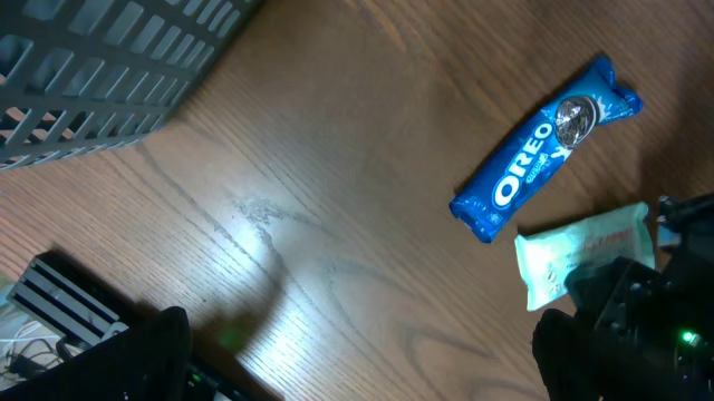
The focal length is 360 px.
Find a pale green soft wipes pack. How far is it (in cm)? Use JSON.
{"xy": [581, 245], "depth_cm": 35.4}
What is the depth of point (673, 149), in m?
0.36
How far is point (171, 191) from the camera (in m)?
0.37
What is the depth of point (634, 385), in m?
0.06
